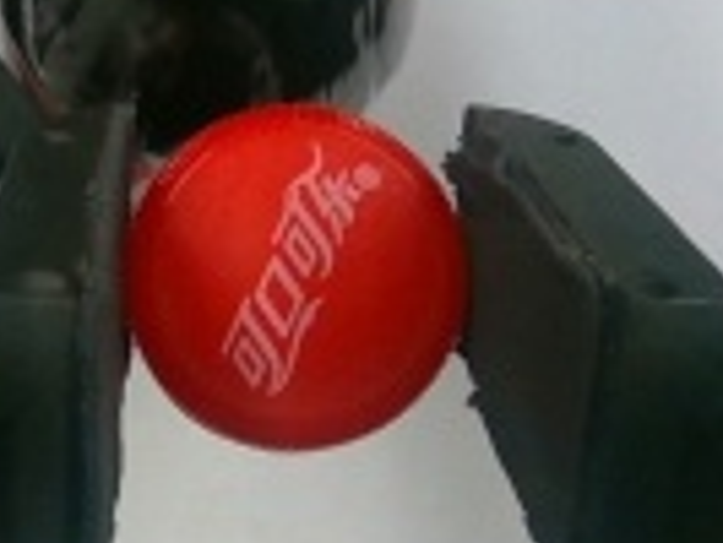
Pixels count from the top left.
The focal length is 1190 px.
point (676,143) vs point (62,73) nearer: point (62,73)
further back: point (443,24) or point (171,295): point (443,24)
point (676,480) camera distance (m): 0.08
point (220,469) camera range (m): 0.30
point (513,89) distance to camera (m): 0.32
